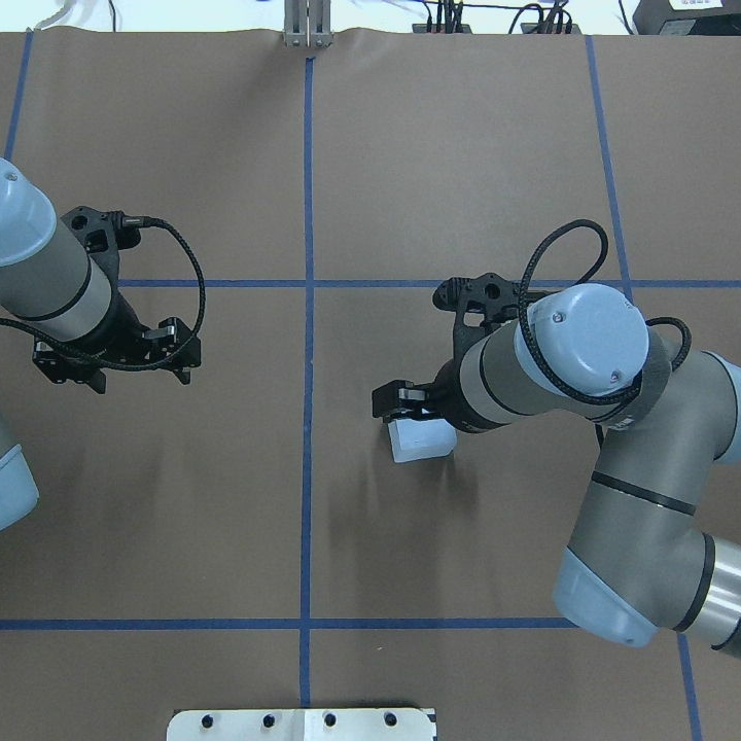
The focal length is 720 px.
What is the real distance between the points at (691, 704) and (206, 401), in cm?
60.6
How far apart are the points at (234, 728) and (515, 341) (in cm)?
47.7
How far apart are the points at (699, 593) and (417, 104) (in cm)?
73.6
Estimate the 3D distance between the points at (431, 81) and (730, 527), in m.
0.688
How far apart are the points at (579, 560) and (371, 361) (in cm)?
39.1
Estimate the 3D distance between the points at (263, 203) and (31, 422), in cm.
39.5
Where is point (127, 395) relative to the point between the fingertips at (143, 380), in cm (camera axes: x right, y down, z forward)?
-4.2, 1.9, 9.0
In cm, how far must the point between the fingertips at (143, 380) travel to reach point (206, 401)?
10.7
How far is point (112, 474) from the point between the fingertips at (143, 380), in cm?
13.2
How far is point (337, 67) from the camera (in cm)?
102.0
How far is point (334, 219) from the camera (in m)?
0.934
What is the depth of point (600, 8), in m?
1.205
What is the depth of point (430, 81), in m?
1.016
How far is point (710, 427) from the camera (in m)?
0.510
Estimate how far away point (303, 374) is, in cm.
85.7
